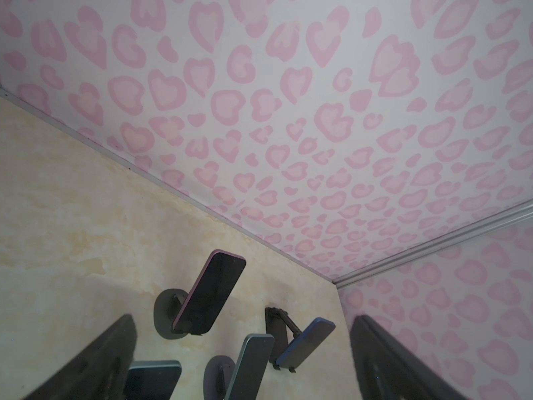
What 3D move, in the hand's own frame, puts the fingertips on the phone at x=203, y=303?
left: 61 mm / down: 217 mm / forward: 195 mm
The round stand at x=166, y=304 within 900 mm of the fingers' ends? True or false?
true
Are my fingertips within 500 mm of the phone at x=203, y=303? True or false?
true
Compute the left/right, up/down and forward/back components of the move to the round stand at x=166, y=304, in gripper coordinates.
left: 140 mm / down: 263 mm / forward: 232 mm
